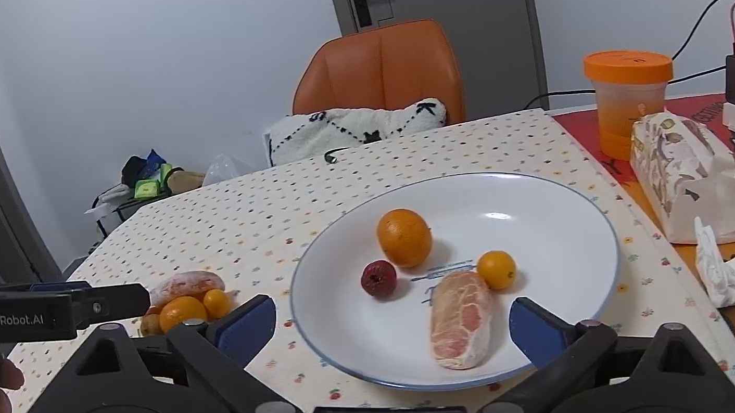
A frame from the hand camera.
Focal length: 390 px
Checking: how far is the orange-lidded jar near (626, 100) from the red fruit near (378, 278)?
~296 millimetres
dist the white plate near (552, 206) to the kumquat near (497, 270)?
~74 millimetres
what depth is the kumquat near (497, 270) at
~231 millimetres
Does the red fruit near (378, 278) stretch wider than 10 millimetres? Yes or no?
yes
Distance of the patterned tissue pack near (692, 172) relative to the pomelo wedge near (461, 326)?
~195 millimetres
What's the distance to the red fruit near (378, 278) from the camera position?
~255 millimetres
